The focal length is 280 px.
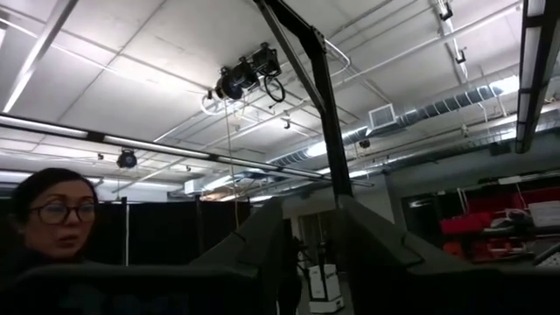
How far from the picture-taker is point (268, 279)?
6.8 centimetres

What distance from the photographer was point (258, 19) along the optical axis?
243.3cm

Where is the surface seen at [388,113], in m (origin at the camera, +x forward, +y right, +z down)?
(3.895, 1.488, -0.638)

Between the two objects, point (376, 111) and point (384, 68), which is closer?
point (384, 68)

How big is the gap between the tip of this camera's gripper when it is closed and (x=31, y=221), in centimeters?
85.7

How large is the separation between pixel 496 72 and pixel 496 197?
5.066ft

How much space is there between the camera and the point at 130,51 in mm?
2561

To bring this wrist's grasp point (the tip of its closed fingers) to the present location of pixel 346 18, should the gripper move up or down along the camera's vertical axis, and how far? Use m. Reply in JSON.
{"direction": "up", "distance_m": 1.296}

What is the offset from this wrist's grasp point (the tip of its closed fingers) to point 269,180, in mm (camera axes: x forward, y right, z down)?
(5306, -222, 384)

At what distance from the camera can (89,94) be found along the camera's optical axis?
3.029 meters

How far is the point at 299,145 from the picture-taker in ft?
15.516

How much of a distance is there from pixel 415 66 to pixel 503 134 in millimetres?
2236

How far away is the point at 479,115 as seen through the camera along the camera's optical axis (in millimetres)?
4317

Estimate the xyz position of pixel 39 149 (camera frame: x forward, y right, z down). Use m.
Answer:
(3.785, -3.259, -0.141)

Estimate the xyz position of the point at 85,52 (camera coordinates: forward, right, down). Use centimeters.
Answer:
(248.0, -173.2, -95.1)

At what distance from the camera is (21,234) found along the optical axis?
0.690 metres

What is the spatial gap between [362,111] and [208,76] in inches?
90.84

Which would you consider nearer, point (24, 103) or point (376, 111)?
point (24, 103)

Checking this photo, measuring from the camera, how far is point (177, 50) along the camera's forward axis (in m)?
2.631

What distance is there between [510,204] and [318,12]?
3.168 metres

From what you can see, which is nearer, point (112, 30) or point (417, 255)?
point (417, 255)

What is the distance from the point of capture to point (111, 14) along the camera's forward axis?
2166 mm

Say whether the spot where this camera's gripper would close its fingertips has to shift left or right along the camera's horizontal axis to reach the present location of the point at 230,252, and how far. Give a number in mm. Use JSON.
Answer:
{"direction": "left", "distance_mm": 22}

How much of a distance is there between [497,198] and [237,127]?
3.552m

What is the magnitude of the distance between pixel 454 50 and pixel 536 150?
2.637m

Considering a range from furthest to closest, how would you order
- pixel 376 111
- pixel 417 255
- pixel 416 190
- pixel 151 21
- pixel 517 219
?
pixel 416 190
pixel 376 111
pixel 151 21
pixel 517 219
pixel 417 255

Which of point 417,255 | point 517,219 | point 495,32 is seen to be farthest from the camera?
point 495,32
